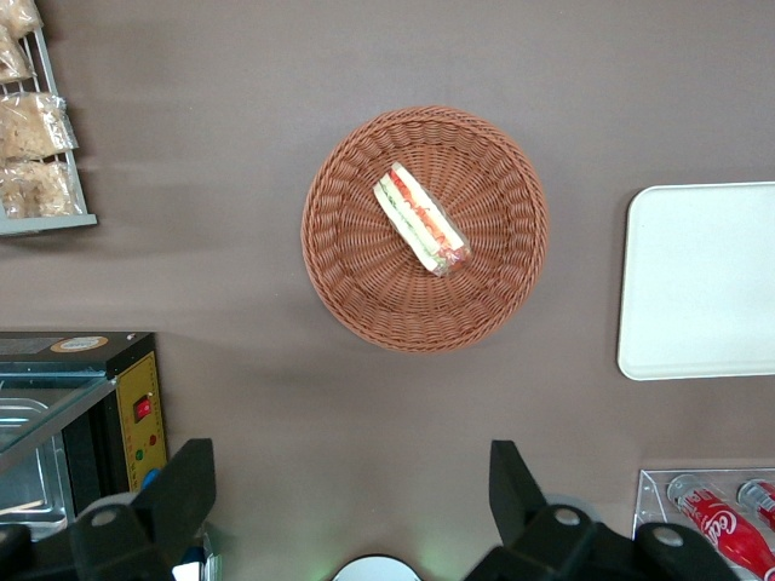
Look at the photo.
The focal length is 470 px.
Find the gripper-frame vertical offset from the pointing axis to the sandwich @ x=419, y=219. 7.7cm up.
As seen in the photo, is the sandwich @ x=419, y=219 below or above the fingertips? Above.
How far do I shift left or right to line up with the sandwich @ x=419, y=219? 4.6cm right.
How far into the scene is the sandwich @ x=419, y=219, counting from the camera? 51.3cm.
